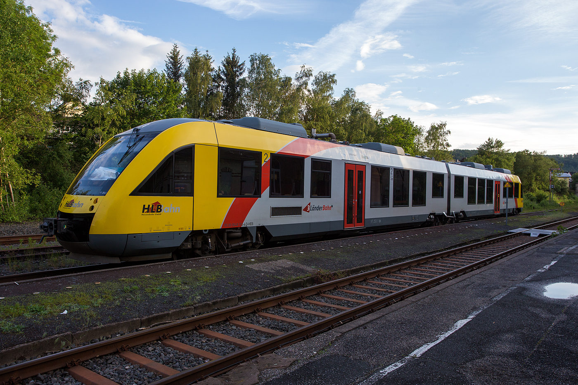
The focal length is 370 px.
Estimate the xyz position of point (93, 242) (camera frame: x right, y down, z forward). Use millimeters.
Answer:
(-3704, 937, 7082)

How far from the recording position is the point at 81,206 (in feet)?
23.9

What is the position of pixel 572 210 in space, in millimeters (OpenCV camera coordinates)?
(29468, 1848, 39000)

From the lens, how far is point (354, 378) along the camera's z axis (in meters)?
3.51

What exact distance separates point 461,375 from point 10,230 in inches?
698

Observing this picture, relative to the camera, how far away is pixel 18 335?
4074 millimetres

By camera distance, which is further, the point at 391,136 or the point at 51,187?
the point at 391,136

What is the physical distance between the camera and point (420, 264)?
970 cm

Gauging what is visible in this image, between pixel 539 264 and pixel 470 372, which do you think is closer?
pixel 470 372

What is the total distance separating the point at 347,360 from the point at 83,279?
4867 millimetres

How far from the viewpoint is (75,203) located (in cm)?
742

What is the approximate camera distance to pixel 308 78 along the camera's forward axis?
45594 millimetres

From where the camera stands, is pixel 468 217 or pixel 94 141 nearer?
pixel 468 217

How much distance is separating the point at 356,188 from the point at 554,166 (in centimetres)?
8512

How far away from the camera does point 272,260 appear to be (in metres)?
8.73

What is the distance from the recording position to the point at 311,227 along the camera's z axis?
11.6 metres

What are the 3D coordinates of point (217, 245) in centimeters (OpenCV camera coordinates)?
(-180, 134, 943)

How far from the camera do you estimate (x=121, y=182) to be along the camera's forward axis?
285 inches

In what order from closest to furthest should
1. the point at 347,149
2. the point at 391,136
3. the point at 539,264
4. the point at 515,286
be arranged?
the point at 515,286 < the point at 539,264 < the point at 347,149 < the point at 391,136

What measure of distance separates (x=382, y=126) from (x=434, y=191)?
35.6 meters

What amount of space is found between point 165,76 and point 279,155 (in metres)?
26.0

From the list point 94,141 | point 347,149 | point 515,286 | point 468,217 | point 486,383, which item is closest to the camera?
point 486,383

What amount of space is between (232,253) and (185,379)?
18.7 ft
